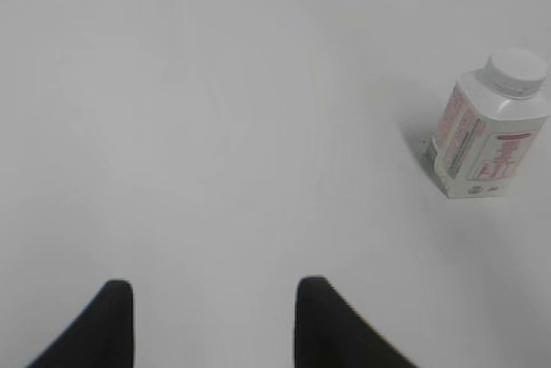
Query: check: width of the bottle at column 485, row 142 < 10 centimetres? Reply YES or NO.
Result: YES
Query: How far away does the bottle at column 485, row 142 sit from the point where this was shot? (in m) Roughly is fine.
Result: 0.37
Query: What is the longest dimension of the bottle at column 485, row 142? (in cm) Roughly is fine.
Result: 12
